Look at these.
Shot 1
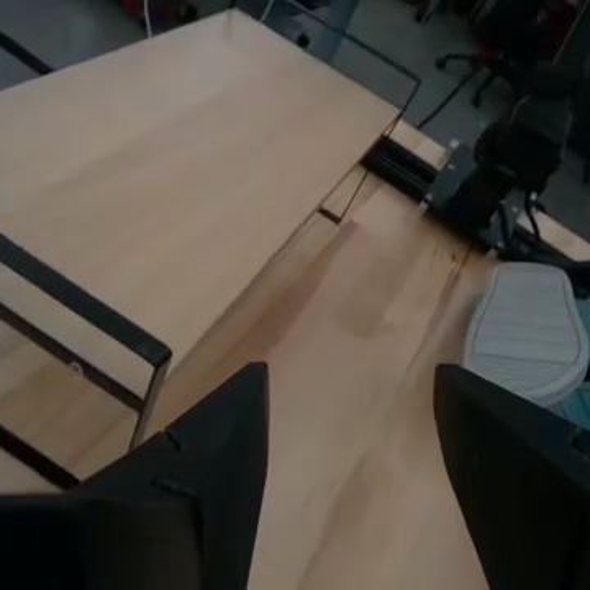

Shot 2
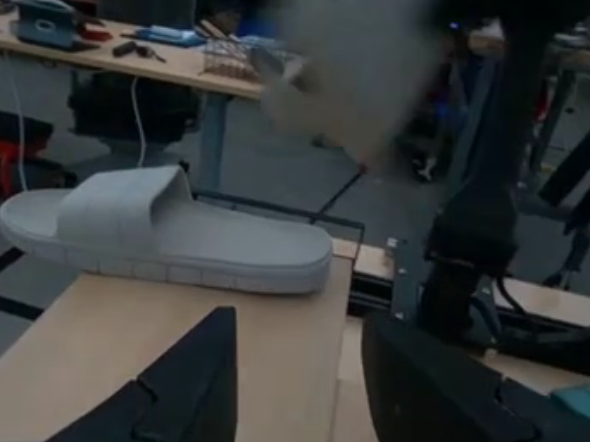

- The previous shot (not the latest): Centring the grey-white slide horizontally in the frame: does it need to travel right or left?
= left
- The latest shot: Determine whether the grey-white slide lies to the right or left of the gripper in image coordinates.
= left
